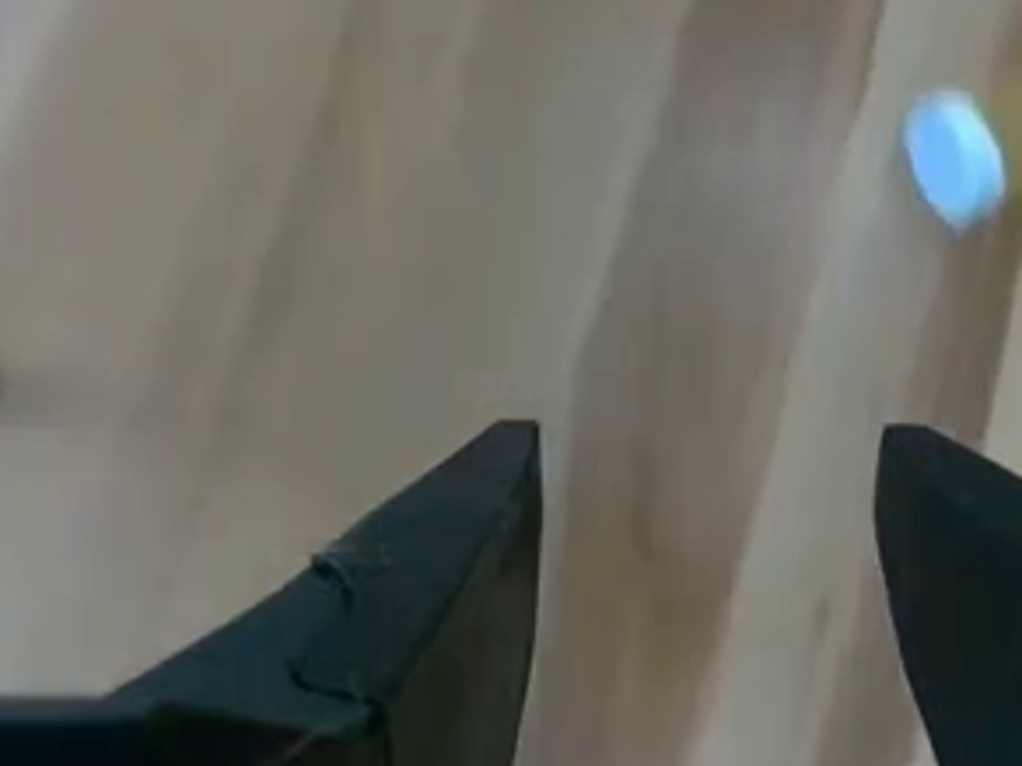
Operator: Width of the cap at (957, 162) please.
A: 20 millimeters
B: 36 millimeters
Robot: A
